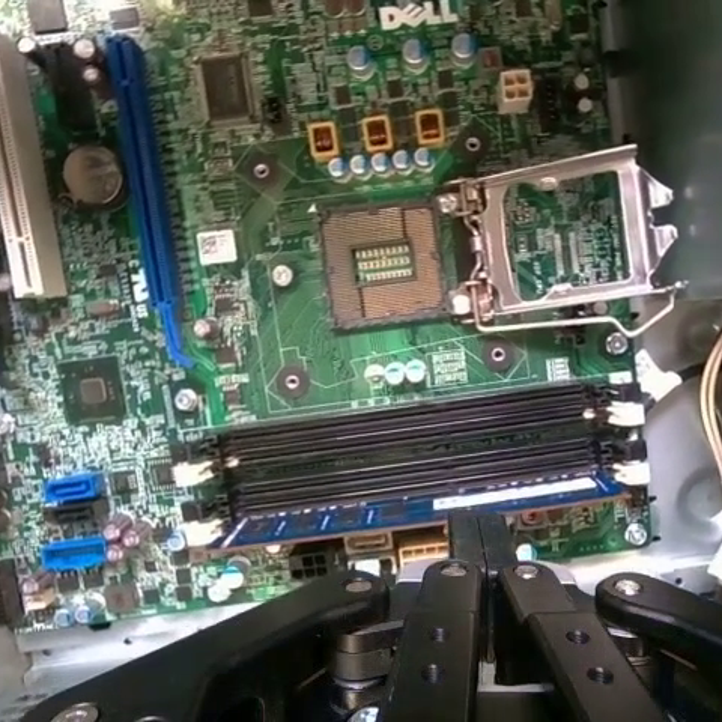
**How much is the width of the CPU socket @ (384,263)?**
Around 4 cm

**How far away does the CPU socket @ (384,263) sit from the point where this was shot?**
Around 21 cm

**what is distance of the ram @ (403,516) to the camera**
Around 20 cm

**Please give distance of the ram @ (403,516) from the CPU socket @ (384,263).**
Around 9 cm

